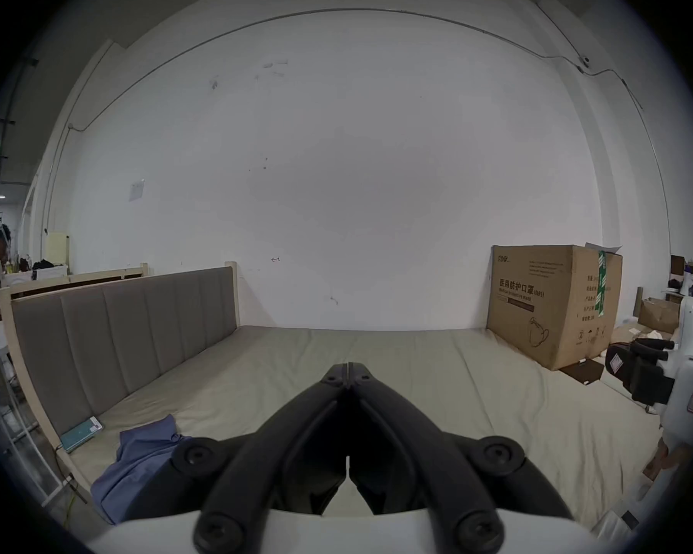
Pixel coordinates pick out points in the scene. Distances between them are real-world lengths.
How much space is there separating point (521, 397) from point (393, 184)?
1160 millimetres

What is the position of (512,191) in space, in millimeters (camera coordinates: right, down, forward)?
(1087, -557, 1091)

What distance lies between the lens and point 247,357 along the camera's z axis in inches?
31.98

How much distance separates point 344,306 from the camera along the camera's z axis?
1.213 m

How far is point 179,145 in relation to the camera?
1.129 metres

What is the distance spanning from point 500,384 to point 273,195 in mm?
1395

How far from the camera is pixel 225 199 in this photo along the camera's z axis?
1.168 m

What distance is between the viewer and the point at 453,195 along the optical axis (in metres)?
1.132

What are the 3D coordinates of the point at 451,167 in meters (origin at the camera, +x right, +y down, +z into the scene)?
(0.628, -0.657, 1.111)

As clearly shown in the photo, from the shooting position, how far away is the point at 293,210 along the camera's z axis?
1170mm

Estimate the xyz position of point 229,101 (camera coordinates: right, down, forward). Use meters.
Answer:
(-0.852, -1.276, 1.095)

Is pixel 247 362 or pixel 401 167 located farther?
pixel 401 167

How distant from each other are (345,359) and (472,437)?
563 mm

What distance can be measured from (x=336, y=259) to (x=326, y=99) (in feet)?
3.430

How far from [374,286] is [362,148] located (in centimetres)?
80.5

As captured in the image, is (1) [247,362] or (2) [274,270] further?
(2) [274,270]

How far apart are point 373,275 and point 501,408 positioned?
0.893 meters

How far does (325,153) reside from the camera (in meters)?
1.133

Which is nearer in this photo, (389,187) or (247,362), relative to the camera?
(247,362)

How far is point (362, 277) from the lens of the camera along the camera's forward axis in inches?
47.18

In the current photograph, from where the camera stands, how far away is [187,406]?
44.3 cm
